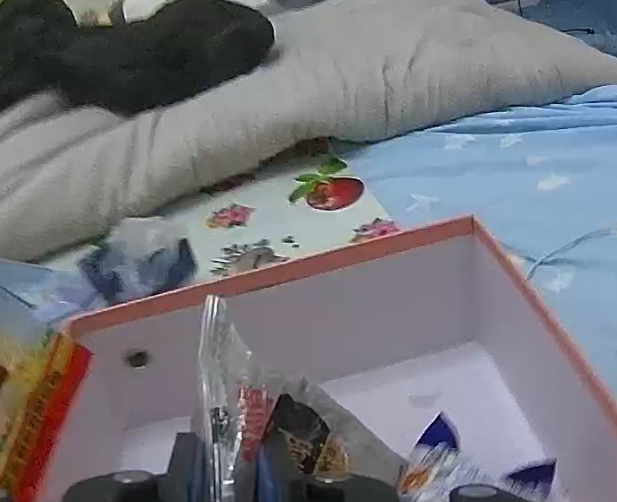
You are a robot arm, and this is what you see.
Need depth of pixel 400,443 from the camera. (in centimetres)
Approximately 45.5 centimetres.
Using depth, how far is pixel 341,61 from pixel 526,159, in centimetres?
Approximately 28.8 centimetres.
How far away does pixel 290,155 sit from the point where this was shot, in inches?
Approximately 33.5 inches.
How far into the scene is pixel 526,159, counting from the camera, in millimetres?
Approximately 738 millimetres.
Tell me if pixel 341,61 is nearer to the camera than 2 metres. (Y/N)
Y.
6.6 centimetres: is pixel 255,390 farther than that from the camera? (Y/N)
Y.
